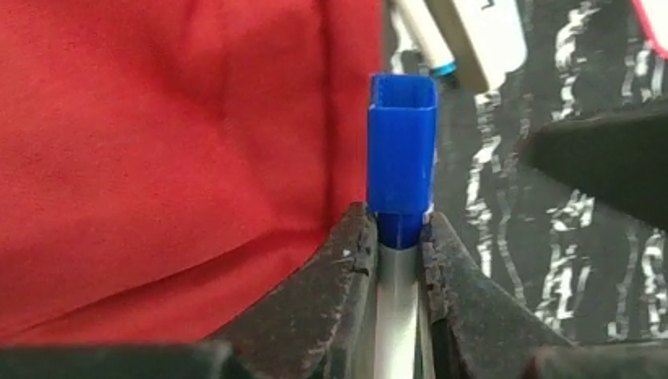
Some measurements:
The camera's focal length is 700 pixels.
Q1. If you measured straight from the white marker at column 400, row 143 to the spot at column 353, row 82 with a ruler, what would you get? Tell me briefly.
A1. Looks like 14 centimeters.

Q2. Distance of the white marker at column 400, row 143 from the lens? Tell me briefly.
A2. Estimated at 12 centimeters.

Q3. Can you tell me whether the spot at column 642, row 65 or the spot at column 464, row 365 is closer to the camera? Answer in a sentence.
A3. That's the spot at column 464, row 365.

